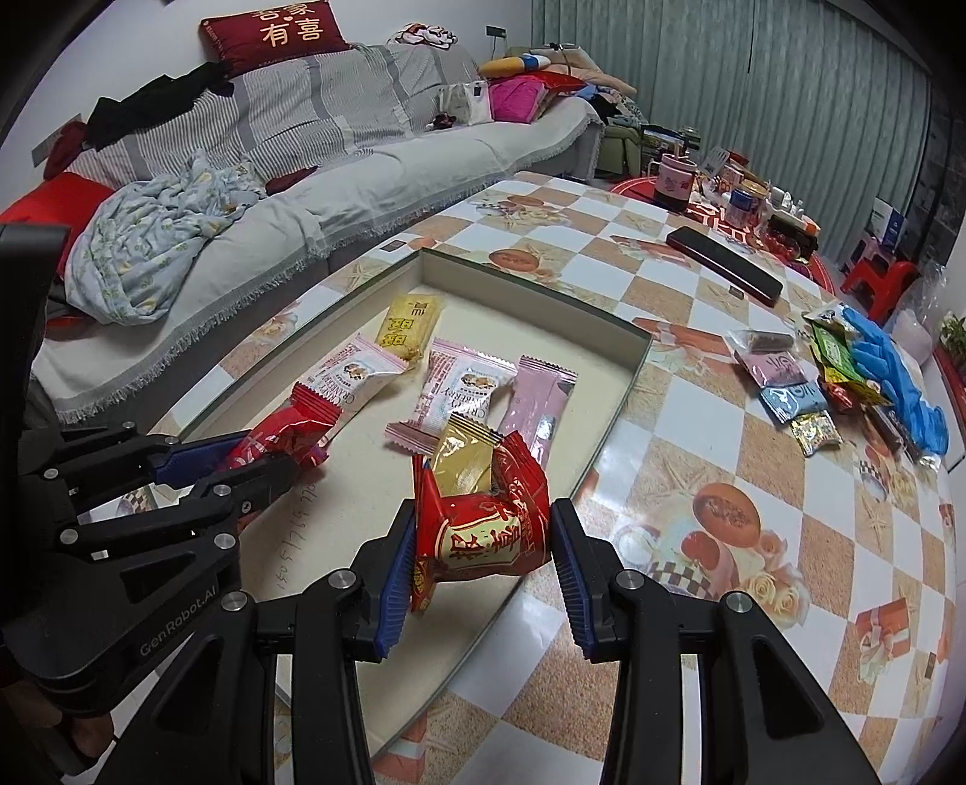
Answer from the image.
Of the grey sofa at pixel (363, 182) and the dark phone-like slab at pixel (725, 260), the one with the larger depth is the grey sofa.
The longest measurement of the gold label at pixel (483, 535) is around 0.9 inches.
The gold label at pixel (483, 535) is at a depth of 3.6 inches.
